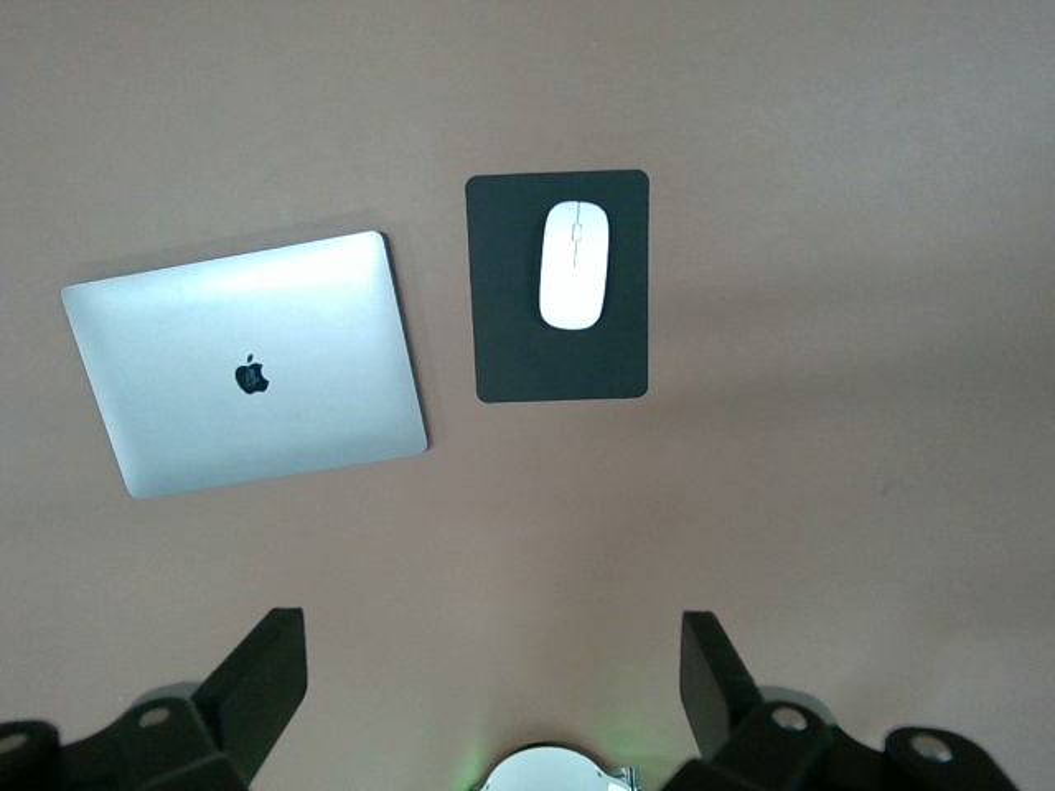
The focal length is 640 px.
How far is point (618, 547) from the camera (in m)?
0.657
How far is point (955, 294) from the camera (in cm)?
60.0
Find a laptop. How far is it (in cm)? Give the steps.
Pixel: (251, 366)
Opposite edges: (95, 396), (405, 340)
Size in pixels = sqrt((405 - 95)^2 + (396 - 340)^2) = 315 px
True size ≈ 30.6 cm
Depth = focal length * true size / size in pixels = 640 * 30.6 / 315 = 62.2 cm
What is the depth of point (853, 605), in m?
0.676
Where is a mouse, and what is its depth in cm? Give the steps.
Pixel: (572, 279)
Opposite edges: (570, 329), (577, 202)
Size in pixels = sqrt((577 - 570)^2 + (329 - 202)^2) = 127 px
True size ≈ 11.1 cm
Depth = focal length * true size / size in pixels = 640 * 11.1 / 127 = 55.9 cm
